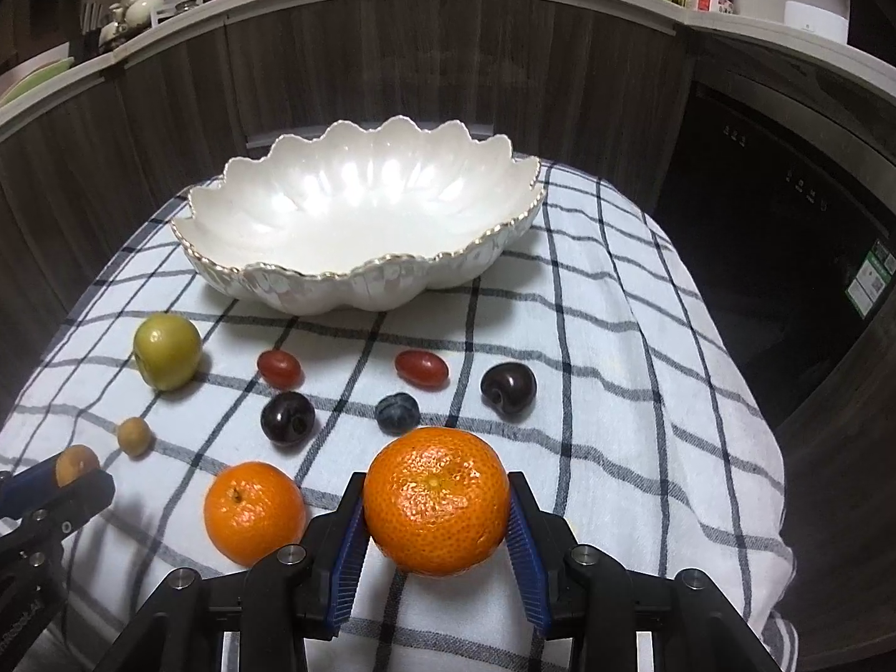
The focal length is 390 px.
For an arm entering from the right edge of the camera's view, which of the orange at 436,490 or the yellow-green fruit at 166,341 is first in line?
the orange
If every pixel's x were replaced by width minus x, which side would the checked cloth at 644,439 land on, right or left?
left
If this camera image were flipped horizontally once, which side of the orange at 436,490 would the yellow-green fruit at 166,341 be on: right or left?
right
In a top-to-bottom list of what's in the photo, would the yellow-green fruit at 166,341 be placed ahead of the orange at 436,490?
yes
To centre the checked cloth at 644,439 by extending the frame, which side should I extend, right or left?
right
